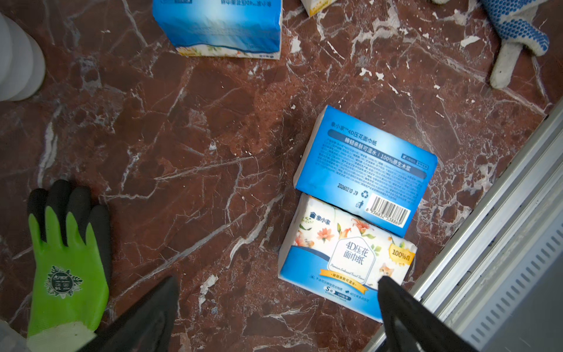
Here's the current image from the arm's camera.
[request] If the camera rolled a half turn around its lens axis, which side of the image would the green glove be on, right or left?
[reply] right
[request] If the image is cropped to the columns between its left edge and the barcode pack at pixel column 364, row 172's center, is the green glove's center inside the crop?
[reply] yes
